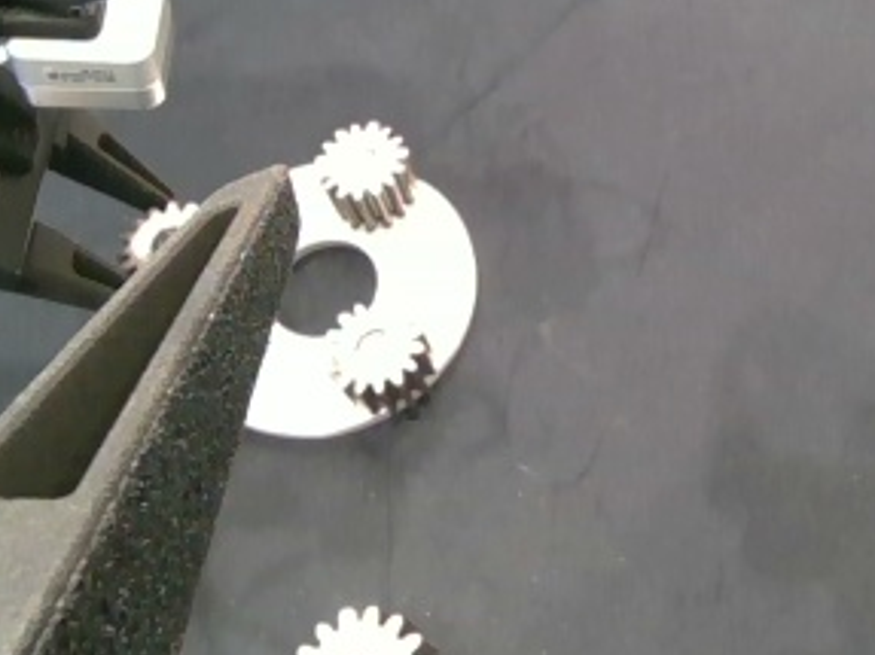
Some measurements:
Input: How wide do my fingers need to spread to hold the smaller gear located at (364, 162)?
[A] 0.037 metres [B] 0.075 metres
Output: A
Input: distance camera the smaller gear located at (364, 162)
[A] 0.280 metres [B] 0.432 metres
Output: B
